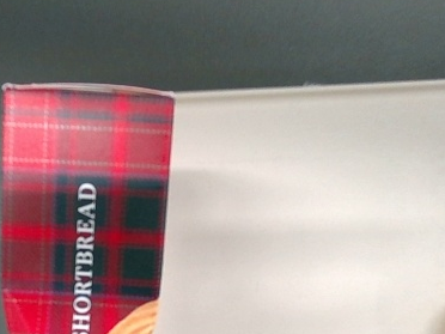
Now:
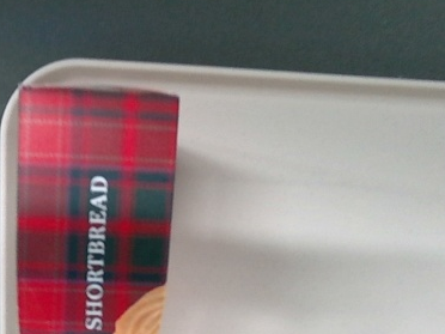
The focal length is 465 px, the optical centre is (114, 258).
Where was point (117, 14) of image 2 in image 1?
[115, 64]
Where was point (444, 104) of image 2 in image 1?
[335, 98]
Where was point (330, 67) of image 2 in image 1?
[257, 82]
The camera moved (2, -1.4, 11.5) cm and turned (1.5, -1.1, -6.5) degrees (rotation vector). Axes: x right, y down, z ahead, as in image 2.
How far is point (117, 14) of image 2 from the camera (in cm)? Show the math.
Match in image 1: (115, 64)
Lens distortion: small
Corrected for the turn = (115, 64) rotated by (-1.5, 1.1, 6.5) degrees = (145, 80)
Parallax in y = 80 − 14 = 66 px
Pixels from centre = 80 − 258 = -178 px
Depth = (focal length × move down − pixels from centre × move ahead) ÷ parallax = (465 × (-1.4) − (-178) × 11.5) ÷ 66 = (-651 − (-2047)) ÷ 66 = 1396 ÷ 66 = 21.2 cm
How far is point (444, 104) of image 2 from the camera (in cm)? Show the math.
Match in image 1: (335, 98)
Lens distortion: small
Corrected for the turn = (335, 98) rotated by (-1.5, 1.1, 6.5) degrees = (360, 136)
Parallax in x = 360 − 444 = -84 px
Pixels from centre = 360 − 114 = 246 px
Depth = (focal length × move right − pixels from centre × move ahead) ÷ parallax = (465 × 2 − 246 × 11.5) ÷ (-84) = (930 − 2829) ÷ (-84) = -1899 ÷ (-84) = 22.6 cm
